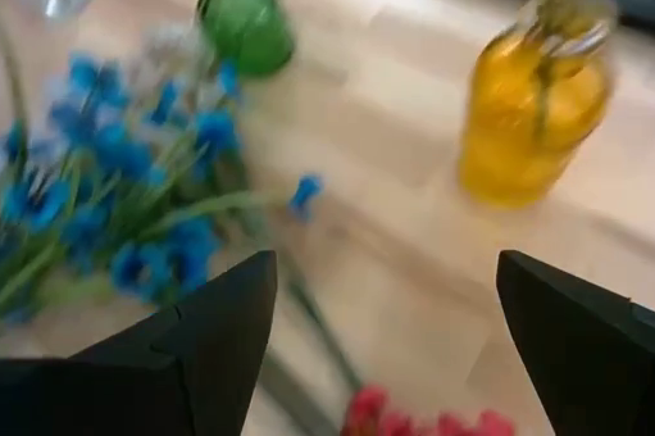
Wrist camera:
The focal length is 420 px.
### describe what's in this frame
A blurry view between two dark gripper fingers of a wooden table with blue and red flowers, a yellow glass bottle or vase, and a green object near the top.

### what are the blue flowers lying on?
the wooden table

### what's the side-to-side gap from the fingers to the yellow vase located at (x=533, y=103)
Compared with the fingertips, the yellow vase located at (x=533, y=103) sits off to the side by 2.6 inches right.

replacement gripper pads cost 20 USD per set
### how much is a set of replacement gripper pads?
20 USD

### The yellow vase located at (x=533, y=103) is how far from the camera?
In this image, the depth of the yellow vase located at (x=533, y=103) is roughly 7.0 inches.

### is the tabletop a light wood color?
Yes, the surface looks like light wood.

